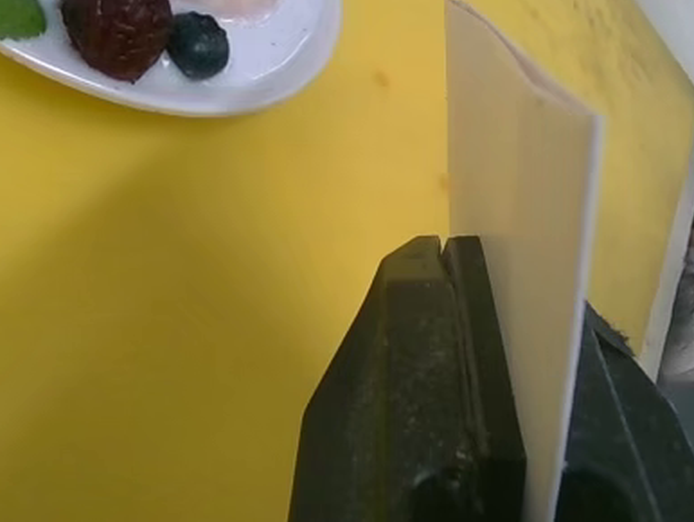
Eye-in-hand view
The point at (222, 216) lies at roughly 14.9 cm from the camera.
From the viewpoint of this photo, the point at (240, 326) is 14.2 cm away.
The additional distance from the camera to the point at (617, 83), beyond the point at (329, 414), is 26.4 cm.
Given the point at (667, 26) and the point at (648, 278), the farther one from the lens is the point at (667, 26).
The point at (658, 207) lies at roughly 31.2 cm from the camera.
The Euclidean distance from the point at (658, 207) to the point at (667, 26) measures 20.2 cm.
